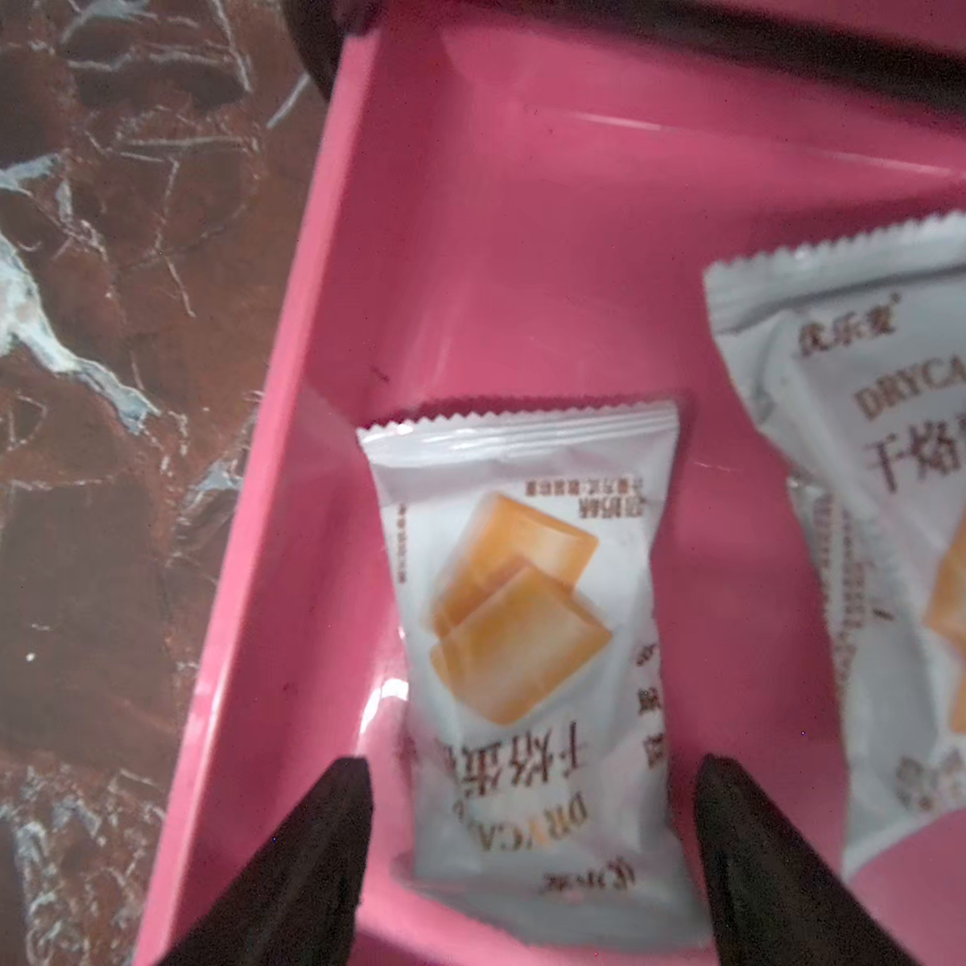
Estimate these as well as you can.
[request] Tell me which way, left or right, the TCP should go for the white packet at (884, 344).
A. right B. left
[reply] A
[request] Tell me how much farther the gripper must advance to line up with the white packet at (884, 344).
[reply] 1.5 cm
